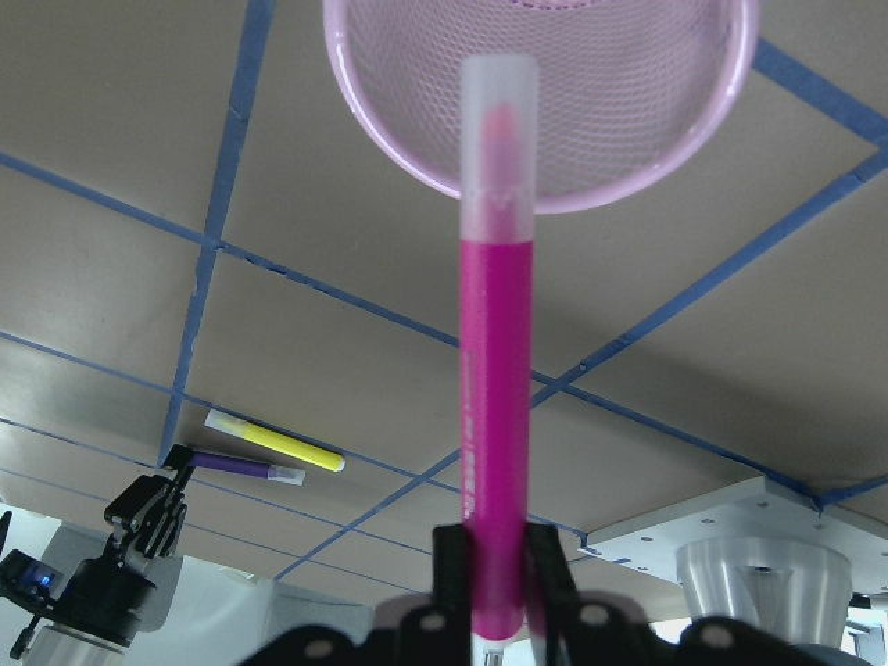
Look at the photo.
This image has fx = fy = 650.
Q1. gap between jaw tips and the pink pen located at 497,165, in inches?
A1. ~3.8 inches

